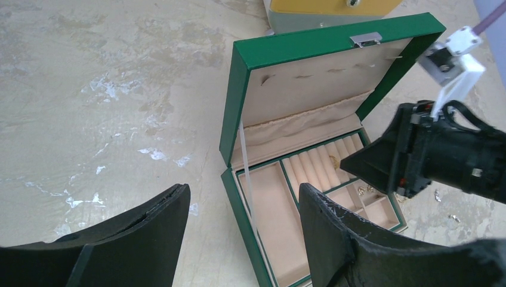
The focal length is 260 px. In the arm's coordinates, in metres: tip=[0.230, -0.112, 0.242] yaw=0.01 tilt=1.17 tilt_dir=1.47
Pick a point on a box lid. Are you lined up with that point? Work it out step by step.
Box lid: pixel (299, 71)
Where the gripper would land if it went straight down: (205, 213)
Error right in the image ≈ 0.062 m
Error up in the image ≈ 0.120 m
Image right, in the arm's axes = (cos(yaw), sin(yaw)) = (cos(0.01), sin(0.01)) = (1.000, 0.010)
Image up, in the arm's axes = (-sin(yaw), cos(yaw)) = (-0.010, 1.000)
Move = error right × image right + error up × image up = 0.062 × (1.000, 0.010) + 0.120 × (-0.010, 1.000) = (0.061, 0.121) m
New position = tip + move = (0.230, -0.112) + (0.061, 0.121) = (0.291, 0.009) m
Distance to move = √(0.061² + 0.121²) = 0.136 m
Lined up (within 0.02 m)? 0.136 ≥ 0.02, so no
